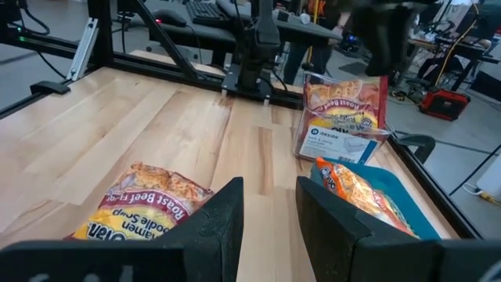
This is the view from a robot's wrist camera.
Determine if the teal bin @ (383, 180) is positioned left of the end effector.
a: No
b: Yes
a
Determine if the packet @ (343, 182) is positioned left of the end effector.
a: No
b: Yes
a
Question for the scene: gripper goes 10 cm ahead in its facing direction — is the teal bin @ (383, 180) still beyond it?
a: No
b: Yes
b
If we only count the gripper's forward direction, how far is the packet @ (343, 182) from the fingertips?
a: 4.4 cm
b: 8.5 cm
c: 2.3 cm
d: 16.5 cm
d
